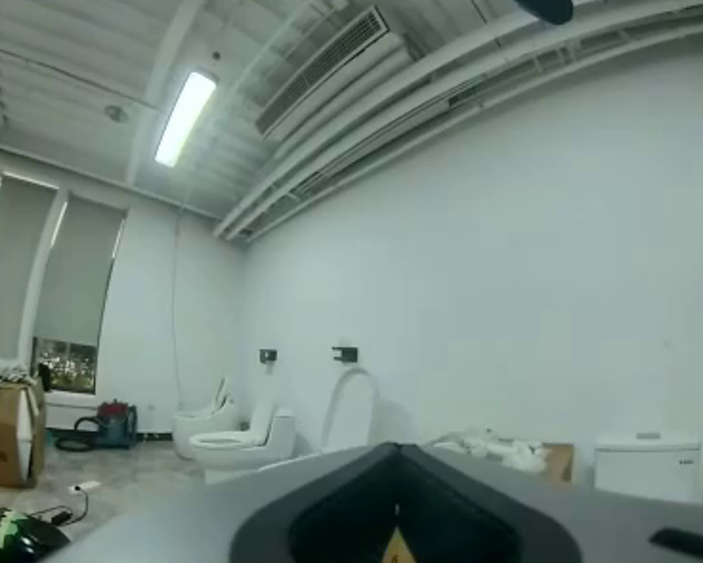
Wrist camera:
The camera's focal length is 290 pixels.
depth from camera for the spot at pixel (442, 439)
A rough figure will do. -> 112 centimetres
Hey, which is nearer the camera, the spot at pixel (195, 231) or the spot at pixel (325, 342)? -> the spot at pixel (325, 342)
depth from camera for the spot at pixel (394, 287)
A rough figure will do. -> 178 centimetres
Now find how far the spot at pixel (465, 226) is from the spot at pixel (394, 287). A rough figure will do. -> 57 centimetres
Could you check if the spot at pixel (369, 300) is closer to the camera than 400 centimetres? (yes/no) -> yes
Checking: how far is the spot at pixel (465, 226) from my camera right now? A rough figure will do. -> 150 centimetres
